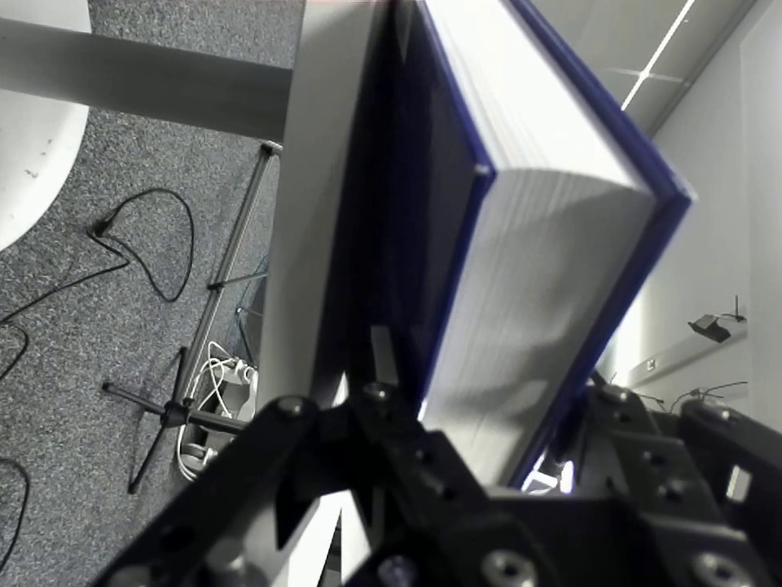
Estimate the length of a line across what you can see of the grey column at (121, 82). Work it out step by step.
Real size ≈ 8.4 cm
Edge pixels: (117, 110), (129, 41)
Size in pixels = sqrt((129 - 117)^2 + (110 - 41)^2) = 70 px
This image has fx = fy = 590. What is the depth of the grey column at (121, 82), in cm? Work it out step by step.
Distance = focal length * real size / size in pixels = 590 * 8.4 / 70 = 70.8 cm
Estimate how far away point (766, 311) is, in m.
2.716
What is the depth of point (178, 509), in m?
0.089
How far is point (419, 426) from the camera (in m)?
0.109
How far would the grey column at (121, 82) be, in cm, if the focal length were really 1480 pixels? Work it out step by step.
Distance = focal length * real size / size in pixels = 1480 * 8.4 / 70 = 177.6 cm
